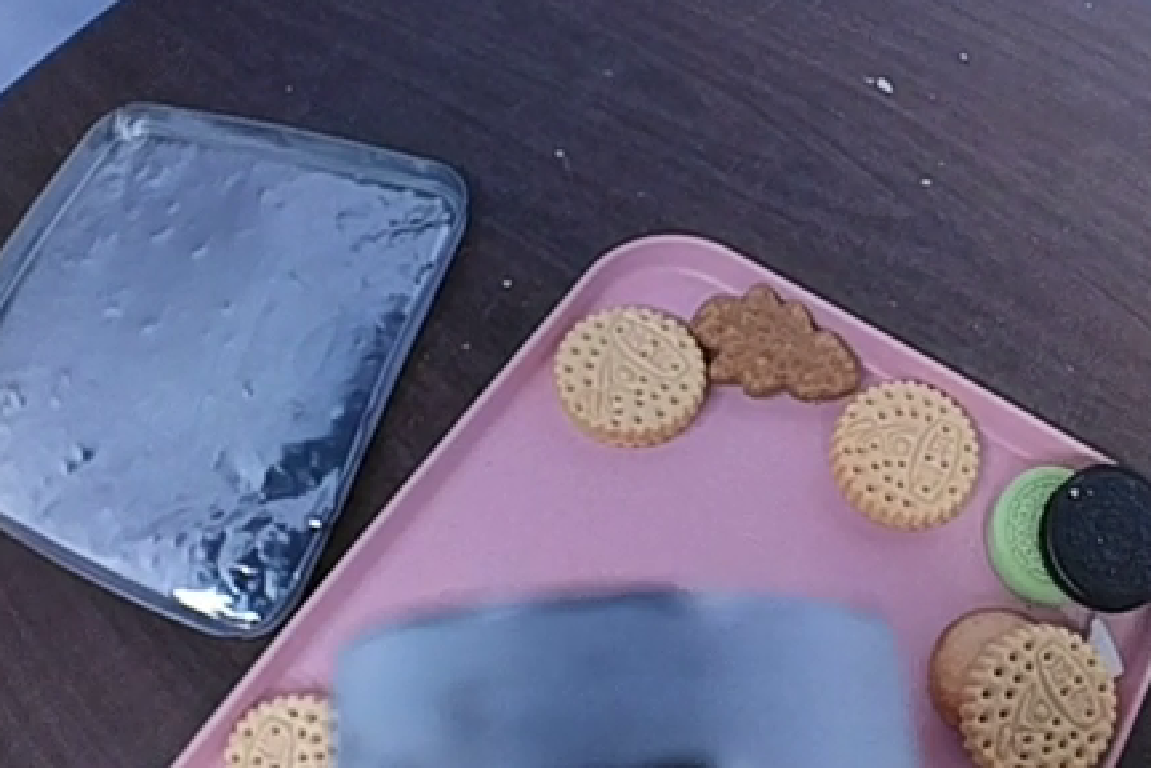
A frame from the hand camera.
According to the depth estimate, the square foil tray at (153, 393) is 28.4 cm from the camera.
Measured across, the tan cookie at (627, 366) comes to 4.6 cm.
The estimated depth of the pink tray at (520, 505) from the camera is 26.5 cm.
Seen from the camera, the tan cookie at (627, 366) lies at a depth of 28.1 cm.
